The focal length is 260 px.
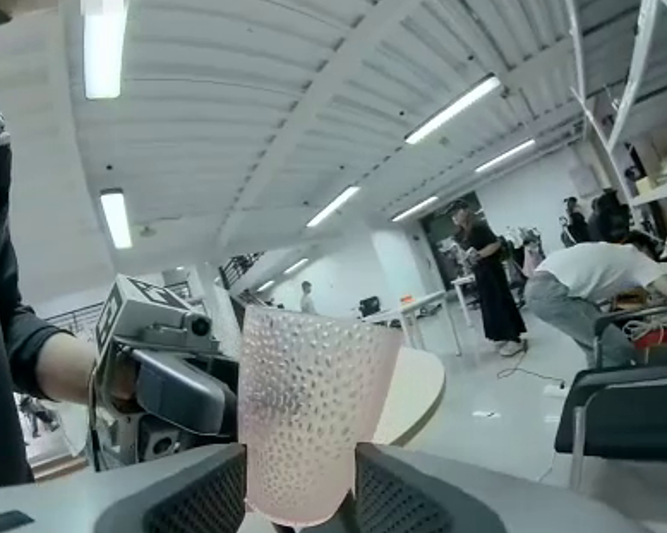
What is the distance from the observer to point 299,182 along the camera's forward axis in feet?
14.15

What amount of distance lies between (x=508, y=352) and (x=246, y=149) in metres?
3.87

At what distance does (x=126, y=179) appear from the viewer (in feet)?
7.78

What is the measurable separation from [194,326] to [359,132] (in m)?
3.91

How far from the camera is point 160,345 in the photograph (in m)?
0.17

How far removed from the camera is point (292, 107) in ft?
8.68

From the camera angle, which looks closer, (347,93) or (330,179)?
(347,93)

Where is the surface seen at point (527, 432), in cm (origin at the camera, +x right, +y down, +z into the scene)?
(122.3, 93.7, 120.8)

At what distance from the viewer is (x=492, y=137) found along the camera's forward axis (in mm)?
4866

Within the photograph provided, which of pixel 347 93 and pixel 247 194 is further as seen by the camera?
pixel 247 194

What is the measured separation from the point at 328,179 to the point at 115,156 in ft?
10.73

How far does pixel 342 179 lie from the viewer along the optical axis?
15.610 ft

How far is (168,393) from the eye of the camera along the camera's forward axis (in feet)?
0.36

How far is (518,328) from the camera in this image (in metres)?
2.50

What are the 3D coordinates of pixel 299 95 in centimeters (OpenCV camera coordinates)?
(-30.6, -177.5, 250.7)

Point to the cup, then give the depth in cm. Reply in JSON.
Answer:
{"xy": [314, 417], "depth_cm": 9.0}

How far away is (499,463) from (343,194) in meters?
3.90

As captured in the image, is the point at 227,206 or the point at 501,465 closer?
the point at 501,465
